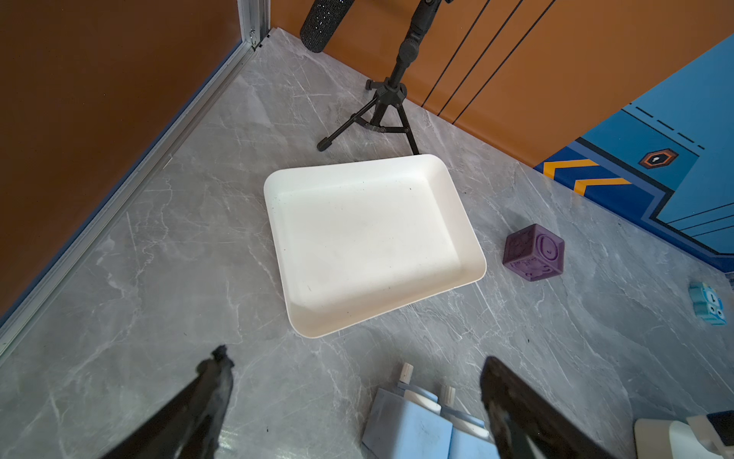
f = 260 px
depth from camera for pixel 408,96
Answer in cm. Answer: about 52.3 centimetres
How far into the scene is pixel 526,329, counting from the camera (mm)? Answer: about 386 millimetres
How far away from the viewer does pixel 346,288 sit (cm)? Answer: about 32.8 centimetres
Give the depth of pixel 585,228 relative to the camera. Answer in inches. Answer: about 20.0 inches
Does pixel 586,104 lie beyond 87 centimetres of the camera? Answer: no
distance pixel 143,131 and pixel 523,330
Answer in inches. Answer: about 23.7 inches
